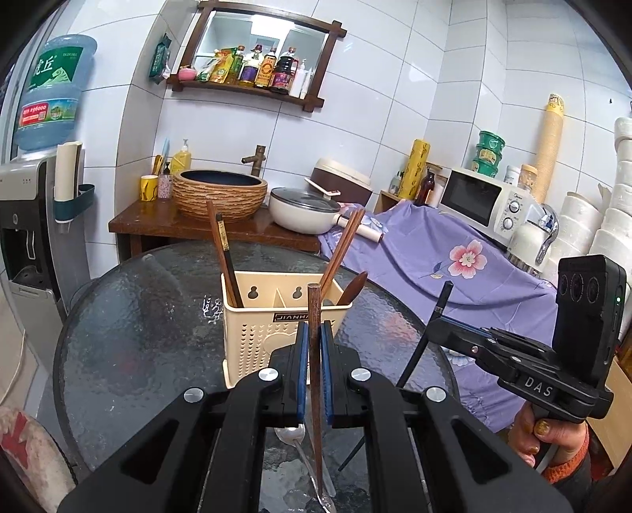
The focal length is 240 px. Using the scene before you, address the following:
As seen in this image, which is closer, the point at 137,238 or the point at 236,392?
the point at 236,392

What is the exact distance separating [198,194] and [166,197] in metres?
0.356

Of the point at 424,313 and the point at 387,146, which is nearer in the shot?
the point at 424,313

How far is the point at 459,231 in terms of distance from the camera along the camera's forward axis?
2.891 ft

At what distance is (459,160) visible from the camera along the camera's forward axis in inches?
40.70

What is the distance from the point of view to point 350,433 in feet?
0.893

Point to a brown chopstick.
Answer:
[315,354]

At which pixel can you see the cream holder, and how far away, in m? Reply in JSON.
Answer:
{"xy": [260, 328], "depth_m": 0.241}

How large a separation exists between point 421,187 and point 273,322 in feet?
3.698

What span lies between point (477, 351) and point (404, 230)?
1.020 metres

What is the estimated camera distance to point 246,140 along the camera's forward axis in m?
1.038

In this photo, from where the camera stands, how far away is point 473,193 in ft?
2.911

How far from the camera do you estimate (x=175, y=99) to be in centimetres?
81.0

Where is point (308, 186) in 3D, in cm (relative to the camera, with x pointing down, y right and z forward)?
(-41.7, -3.8, 124.1)

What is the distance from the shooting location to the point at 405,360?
434 millimetres

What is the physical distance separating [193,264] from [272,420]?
56.4cm

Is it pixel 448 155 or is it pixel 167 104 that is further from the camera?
pixel 448 155

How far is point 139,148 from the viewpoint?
725mm

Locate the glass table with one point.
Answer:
(129, 335)

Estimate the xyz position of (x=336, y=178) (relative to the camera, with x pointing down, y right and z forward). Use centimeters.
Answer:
(-38.5, 9.4, 102.3)
